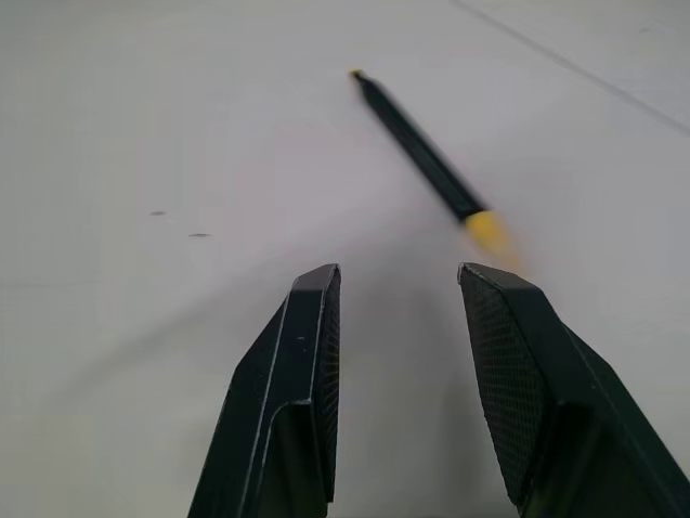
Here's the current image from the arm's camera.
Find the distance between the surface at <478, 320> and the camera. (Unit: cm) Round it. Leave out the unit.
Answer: 9
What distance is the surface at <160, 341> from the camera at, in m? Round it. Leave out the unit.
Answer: 0.13
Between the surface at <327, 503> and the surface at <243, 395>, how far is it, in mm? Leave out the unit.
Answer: 27
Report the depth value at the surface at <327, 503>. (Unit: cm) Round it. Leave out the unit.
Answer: 7
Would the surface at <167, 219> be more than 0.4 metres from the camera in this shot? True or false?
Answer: false
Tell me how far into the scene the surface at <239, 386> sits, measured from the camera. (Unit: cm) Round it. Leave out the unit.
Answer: 6
